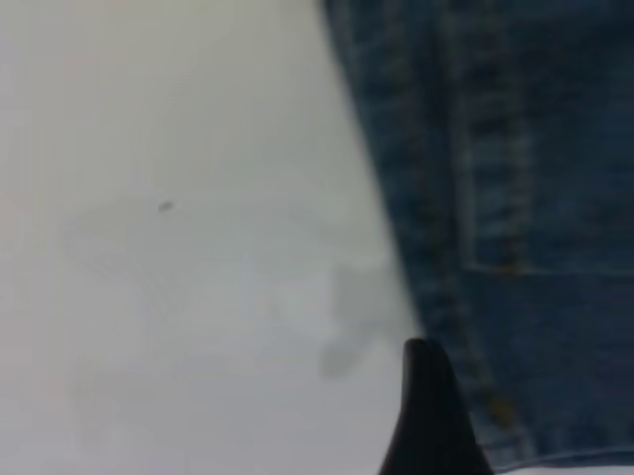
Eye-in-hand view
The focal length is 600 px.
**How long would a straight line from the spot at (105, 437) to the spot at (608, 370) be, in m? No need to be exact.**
0.17 m

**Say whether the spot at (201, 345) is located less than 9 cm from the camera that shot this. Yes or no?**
No

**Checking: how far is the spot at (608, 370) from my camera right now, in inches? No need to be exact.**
7 in

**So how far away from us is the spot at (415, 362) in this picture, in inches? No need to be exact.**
4 in

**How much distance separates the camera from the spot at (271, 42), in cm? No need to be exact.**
20 cm

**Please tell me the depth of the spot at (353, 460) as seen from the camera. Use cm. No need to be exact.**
20 cm

